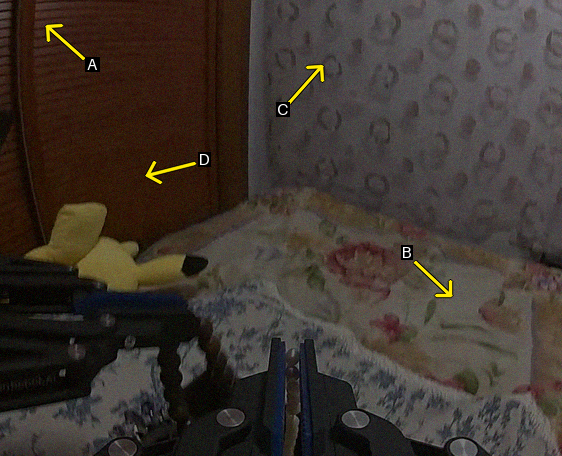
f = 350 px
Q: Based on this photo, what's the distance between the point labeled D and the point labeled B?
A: 1.005 m
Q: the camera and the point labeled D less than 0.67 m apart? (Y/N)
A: N
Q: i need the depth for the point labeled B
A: 0.899 m
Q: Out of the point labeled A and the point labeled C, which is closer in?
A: the point labeled A
